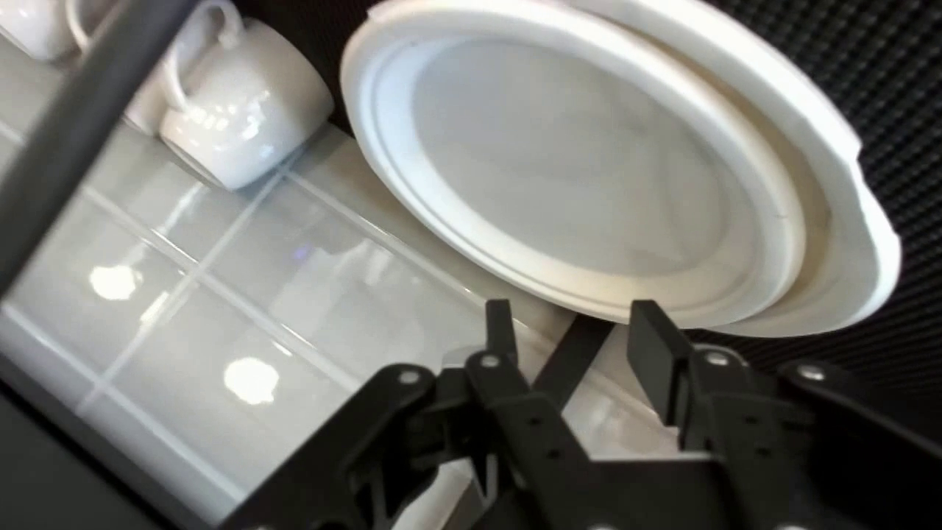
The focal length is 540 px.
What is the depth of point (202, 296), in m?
0.404
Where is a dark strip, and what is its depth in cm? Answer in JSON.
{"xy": [571, 360], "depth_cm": 37.9}
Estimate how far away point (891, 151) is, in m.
0.157
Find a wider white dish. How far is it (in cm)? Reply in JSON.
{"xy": [857, 239], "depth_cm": 17.4}
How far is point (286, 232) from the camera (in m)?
0.418
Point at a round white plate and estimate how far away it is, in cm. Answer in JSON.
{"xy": [574, 162], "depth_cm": 25.8}
